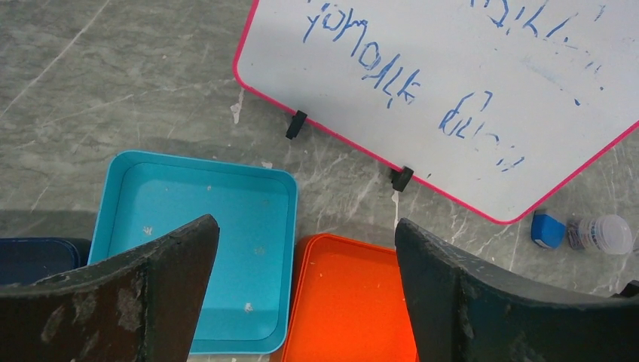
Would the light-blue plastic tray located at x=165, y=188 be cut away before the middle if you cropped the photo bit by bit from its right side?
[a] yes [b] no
[b] no
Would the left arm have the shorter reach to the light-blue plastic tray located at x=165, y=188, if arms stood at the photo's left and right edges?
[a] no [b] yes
[b] yes
